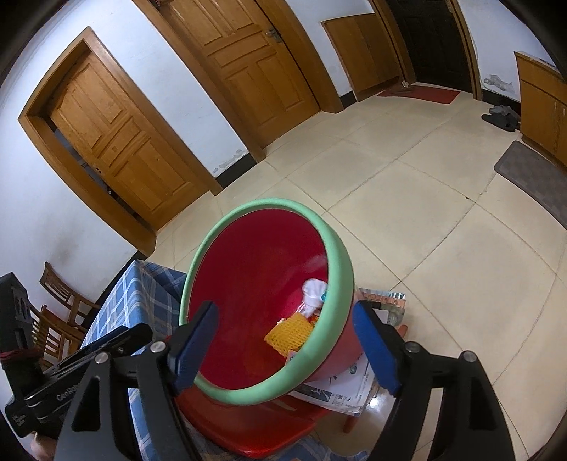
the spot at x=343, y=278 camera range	177 millimeters
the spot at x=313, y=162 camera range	1342 millimeters
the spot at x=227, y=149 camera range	1572 millimeters
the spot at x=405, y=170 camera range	923 millimeters
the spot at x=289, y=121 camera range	1844 millimeters
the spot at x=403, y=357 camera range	69 millimeters
